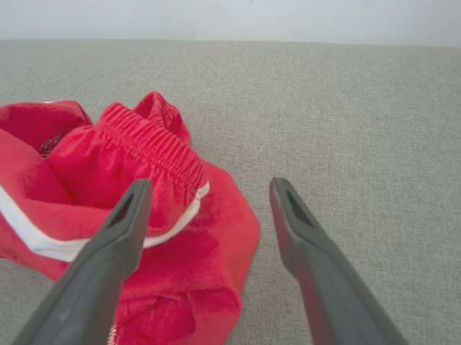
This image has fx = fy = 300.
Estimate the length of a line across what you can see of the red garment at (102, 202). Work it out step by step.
True size ≈ 18.1 cm
Opposite edges: (3, 107), (232, 327)
Size in the image = sqrt((232 - 3)^2 + (327 - 107)^2) = 318 px
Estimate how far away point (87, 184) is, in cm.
15.3
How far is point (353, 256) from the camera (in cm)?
18.9
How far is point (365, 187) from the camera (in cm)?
21.8
